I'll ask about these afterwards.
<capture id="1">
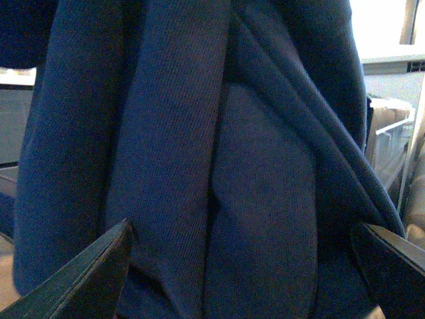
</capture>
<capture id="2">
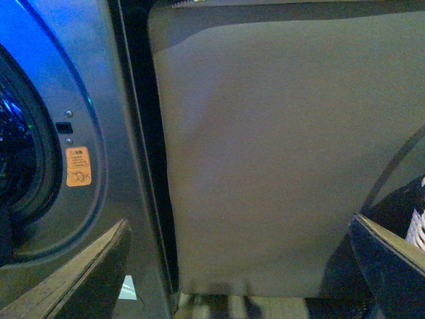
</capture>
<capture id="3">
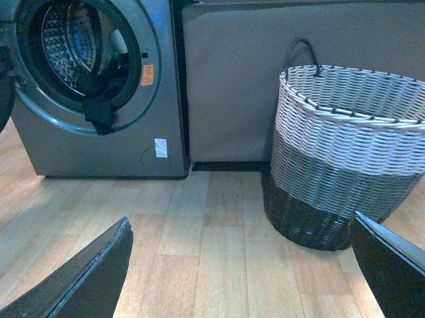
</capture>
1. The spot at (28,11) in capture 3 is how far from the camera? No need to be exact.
around 30 inches
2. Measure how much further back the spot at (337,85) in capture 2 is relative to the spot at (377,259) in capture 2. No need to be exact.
around 8 inches
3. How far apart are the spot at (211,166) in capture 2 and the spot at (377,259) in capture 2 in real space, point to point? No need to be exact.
around 11 inches
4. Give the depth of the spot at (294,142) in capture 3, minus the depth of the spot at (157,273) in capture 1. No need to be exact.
22 inches
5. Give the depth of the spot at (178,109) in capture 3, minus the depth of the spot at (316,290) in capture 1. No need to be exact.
31 inches
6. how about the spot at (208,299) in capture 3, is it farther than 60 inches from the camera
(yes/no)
no
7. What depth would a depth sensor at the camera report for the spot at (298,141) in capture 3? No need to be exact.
around 25 inches
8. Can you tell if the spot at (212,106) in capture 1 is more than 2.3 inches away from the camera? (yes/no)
yes
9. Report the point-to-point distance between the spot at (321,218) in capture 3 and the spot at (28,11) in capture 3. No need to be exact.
around 40 inches
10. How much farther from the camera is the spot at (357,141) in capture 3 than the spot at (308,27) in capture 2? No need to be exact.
11 inches
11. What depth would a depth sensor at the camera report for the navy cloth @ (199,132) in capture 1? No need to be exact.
around 3 inches
